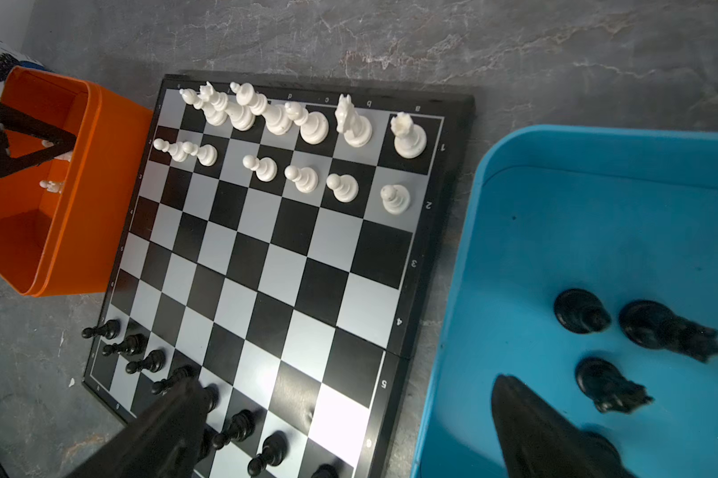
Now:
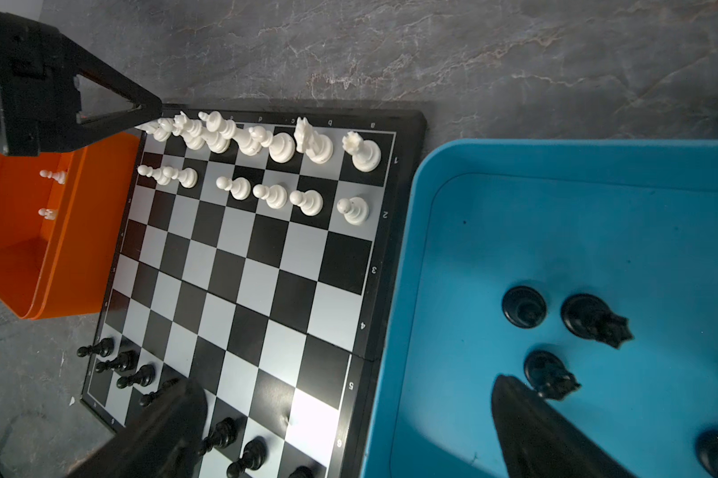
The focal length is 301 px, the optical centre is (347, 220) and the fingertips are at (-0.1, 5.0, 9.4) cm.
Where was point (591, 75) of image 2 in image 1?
[664, 67]
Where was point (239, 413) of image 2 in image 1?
[258, 406]
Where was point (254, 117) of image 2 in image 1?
[282, 93]
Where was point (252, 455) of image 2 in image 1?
[272, 450]
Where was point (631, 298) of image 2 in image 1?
[700, 308]
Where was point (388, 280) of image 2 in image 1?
[429, 275]
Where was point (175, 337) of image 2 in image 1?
[188, 322]
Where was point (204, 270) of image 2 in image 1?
[223, 254]
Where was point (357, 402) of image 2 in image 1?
[390, 401]
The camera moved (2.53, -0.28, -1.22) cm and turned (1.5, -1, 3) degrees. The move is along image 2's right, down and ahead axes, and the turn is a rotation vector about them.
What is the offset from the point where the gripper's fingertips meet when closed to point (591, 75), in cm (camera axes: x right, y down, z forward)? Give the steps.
Same point in image 1: (664, 67)
Lens distortion: small
Without the rotation = (664, 67) rotated by (-1.5, 1, -3) degrees = (662, 58)
Parallax in x = 662 − 591 = 71 px
Pixels from centre = 662 − 347 = 315 px
Depth = (focal length × move right − pixels from centre × move ahead) / parallax = (301 × 2.53 − 315 × (-1.22)) / 71 = (761.53 − (-384.3)) / 71 = 1145.83 / 71 = 16.1 cm
Right of the camera ≈ 13.1 cm
Down from the camera ≈ -7.3 cm
From the fingertips = (right, down, depth) − fingertips = (13.1, -7.3, 16.1) − (-0.1, 5.0, 9.4) = (13.2, -12.3, 6.7) cm
Is that point where the fingertips would close? no
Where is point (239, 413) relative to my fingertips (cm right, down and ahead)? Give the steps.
Same point in image 1: (258, 406)
Lens distortion: small
Without the rotation = (258, 406) rotated by (-1.5, 1, -3) degrees = (272, 421)
Parallax in x = 272 − 239 = 33 px
Pixels from centre = 272 − 347 = -75 px
Depth = (focal length × move right − pixels from centre × move ahead) / parallax = (301 × 2.53 − (-75) × (-1.22)) / 33 = (761.53 − 91.5) / 33 = 670.03 / 33 = 20.3 cm
Right of the camera ≈ -7.2 cm
Down from the camera ≈ 12.3 cm
From the fingertips = (right, down, depth) − fingertips = (-7.2, 12.3, 20.3) − (-0.1, 5.0, 9.4) = (-7.1, 7.3, 10.9) cm
Is that point where the fingertips would close? no
